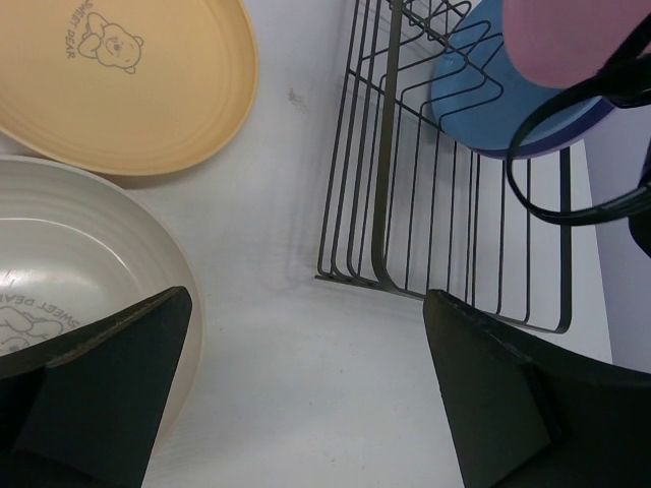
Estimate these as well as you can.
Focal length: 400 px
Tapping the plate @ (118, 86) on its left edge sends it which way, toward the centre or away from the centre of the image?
Toward the centre.
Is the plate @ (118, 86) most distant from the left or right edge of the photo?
Right.
